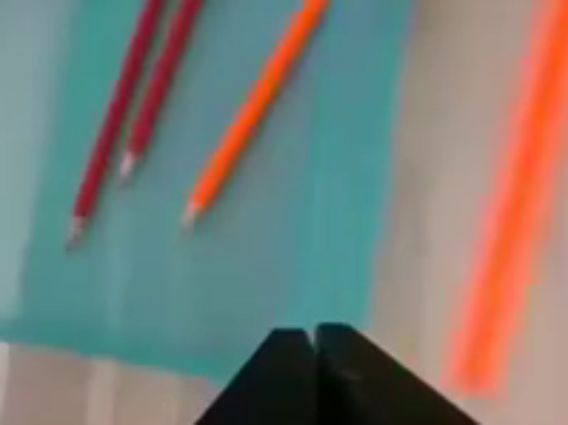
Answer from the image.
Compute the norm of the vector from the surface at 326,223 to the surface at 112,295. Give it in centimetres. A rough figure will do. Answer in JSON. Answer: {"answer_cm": 10}
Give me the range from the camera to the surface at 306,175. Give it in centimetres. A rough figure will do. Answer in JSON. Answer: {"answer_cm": 35}
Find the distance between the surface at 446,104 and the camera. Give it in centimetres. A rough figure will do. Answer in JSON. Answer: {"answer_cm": 33}
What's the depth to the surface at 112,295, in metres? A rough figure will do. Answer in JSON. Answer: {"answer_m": 0.38}
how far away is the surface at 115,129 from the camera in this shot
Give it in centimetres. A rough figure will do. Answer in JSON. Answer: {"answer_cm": 39}
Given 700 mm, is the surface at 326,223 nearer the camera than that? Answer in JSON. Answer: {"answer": true}
